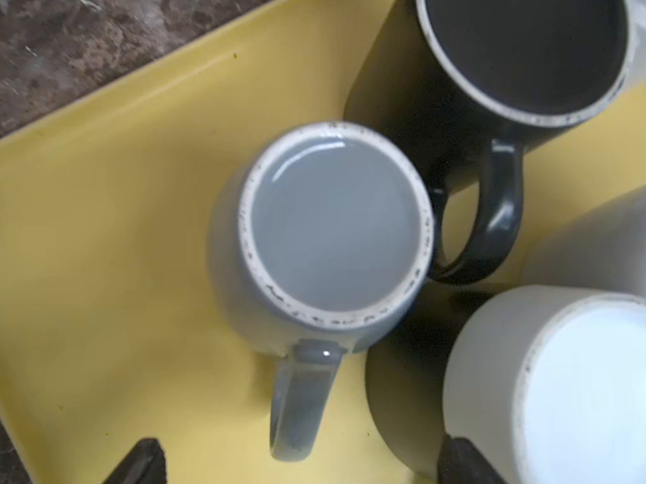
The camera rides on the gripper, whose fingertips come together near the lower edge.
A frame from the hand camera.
My fingers vs the grey mug at (335, 225): how far apart, left to right? Report lengths in cm. Tell me briefly. It comes to 1.0 cm right.
remaining end effector advance to the yellow tray at (95, 250)? Report lengths in cm. Tell me briefly. About 11.2 cm along the axis.
By how much, and which way, is the yellow tray at (95, 250) off to the side of the gripper? Report lengths in cm. Tell me briefly. For the yellow tray at (95, 250): 9.5 cm left.
Report the distance the grey mug at (335, 225) lies ahead of the fingertips along the gripper's heading. Report lengths in cm. Tell me briefly. 4.0 cm more.
